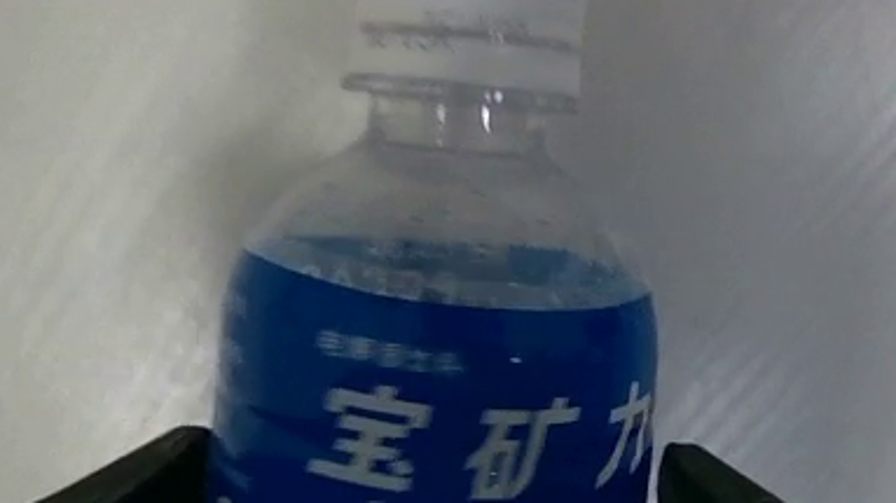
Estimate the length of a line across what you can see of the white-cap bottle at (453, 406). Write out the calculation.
Physical size ≈ 5.7 cm
Endpoints: (219, 399), (651, 413)
Size in pixels = sqrt((651 - 219)^2 + (413 - 399)^2) = 432 px
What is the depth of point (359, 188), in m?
0.121
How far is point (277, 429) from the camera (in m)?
0.111
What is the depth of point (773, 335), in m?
0.166
